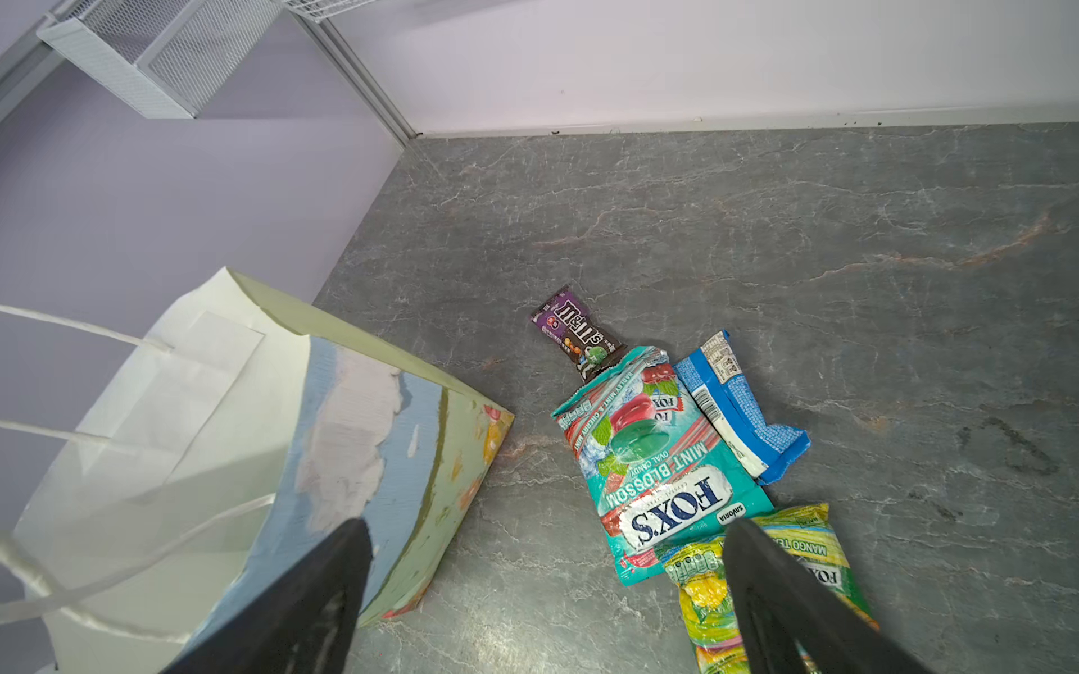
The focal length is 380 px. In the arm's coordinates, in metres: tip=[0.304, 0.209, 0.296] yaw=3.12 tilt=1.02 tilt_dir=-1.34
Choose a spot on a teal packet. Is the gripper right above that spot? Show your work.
Teal packet: at (648, 462)
Where the gripper would land: (665, 550)
Offset right in the picture ≈ -0.005 m
Offset up in the picture ≈ 0.063 m
Picture right, in the arm's axes = (cos(yaw), sin(yaw)) = (cos(3.12), sin(3.12)) = (-1.000, 0.022)
Picture up, in the arm's axes = (-sin(yaw), cos(yaw)) = (-0.022, -1.000)
Move = offset right * picture right + offset up * picture up = -0.005 * (-1.000, 0.022) + 0.063 * (-0.022, -1.000) = (0.004, -0.063) m
New position = tip + move = (0.304, 0.209) + (0.004, -0.063) = (0.308, 0.146) m
Length of the move = sqrt(0.004^2 + (-0.063)^2) = 0.063 m
Lined up (within 0.02 m)? 0.063 >= 0.02, so no
